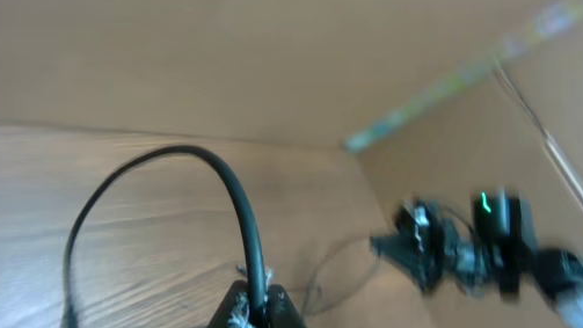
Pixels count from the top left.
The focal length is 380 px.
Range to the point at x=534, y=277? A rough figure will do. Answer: It's roughly 48 centimetres from the lens.
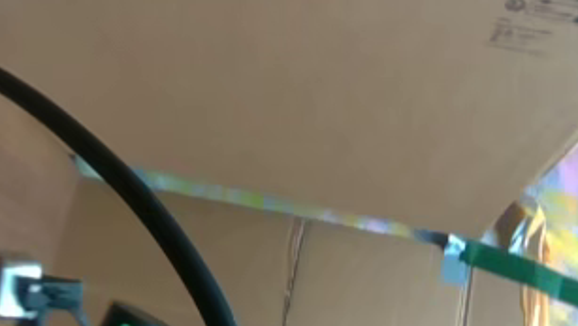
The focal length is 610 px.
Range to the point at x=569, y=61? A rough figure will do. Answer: It's roughly 57 centimetres from the lens.
